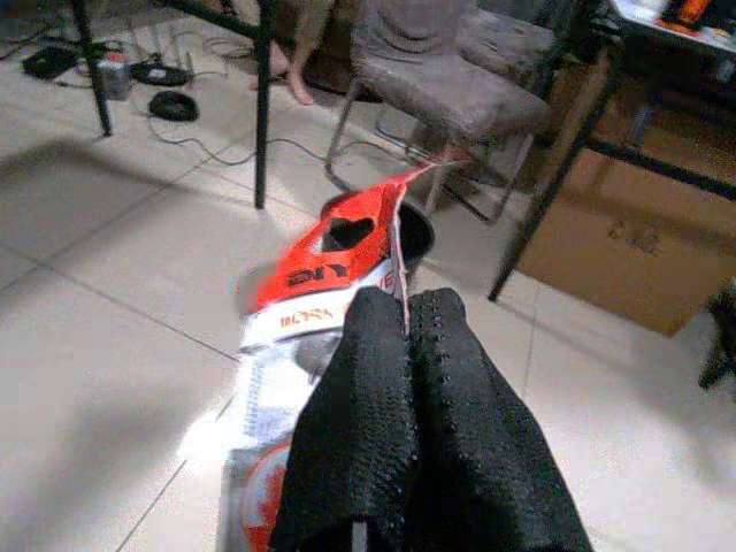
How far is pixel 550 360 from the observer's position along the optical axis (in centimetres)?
107.9

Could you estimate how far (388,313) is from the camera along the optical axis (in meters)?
0.084

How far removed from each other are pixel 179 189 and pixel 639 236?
118.2 cm

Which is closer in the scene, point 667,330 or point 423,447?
point 423,447

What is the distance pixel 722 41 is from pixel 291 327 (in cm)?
95.2

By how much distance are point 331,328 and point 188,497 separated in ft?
2.526

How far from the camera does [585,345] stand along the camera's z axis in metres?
1.133

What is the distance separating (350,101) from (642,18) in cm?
73.0

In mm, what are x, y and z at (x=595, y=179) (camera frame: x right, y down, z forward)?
(527, -205, 1060)

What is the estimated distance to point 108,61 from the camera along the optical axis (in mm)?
1511

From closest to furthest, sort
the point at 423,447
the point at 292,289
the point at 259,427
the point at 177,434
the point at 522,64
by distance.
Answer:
the point at 423,447 → the point at 259,427 → the point at 292,289 → the point at 177,434 → the point at 522,64

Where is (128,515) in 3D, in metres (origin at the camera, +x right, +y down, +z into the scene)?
(-0.367, 0.382, 0.719)

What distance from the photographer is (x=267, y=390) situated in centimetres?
11.7

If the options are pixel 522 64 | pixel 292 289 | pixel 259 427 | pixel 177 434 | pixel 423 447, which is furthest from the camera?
pixel 522 64

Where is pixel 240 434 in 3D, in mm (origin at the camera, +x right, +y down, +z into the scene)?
(-29, 38, 107)

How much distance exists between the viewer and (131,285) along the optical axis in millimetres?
1014

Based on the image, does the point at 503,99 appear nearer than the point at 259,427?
No

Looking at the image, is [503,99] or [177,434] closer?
[177,434]

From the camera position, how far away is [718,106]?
865 mm

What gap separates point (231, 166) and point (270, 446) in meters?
1.399

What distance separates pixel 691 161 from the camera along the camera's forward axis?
92.1 centimetres

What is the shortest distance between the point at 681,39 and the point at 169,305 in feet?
3.492

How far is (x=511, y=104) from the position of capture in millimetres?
1130
